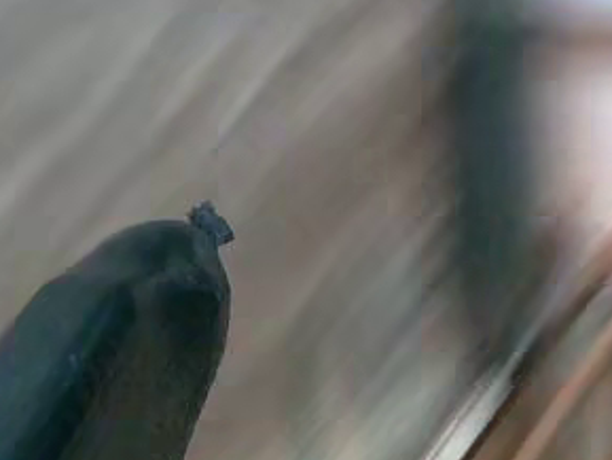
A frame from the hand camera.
For my depth test, please say which of pixel (193, 325) and pixel (443, 439) is the farther object. Answer in a sentence. Answer: Of pixel (193, 325) and pixel (443, 439), the more remote from the camera is pixel (443, 439).
Roughly how far is pixel (477, 369) from pixel (73, 376) in the actual scene? Round it. Answer in a sentence. Answer: Measured in 3D, the distance from pixel (477, 369) to pixel (73, 376) is 28cm.
Please tell me the depth of pixel (7, 363) as seen from the camera. Round it. Answer in a sentence. Answer: Pixel (7, 363) is at a depth of 7cm.
How far is pixel (168, 321) from me, looking through this camera? Round it. Answer in a sentence. Answer: The photo places pixel (168, 321) at a depth of 8cm.
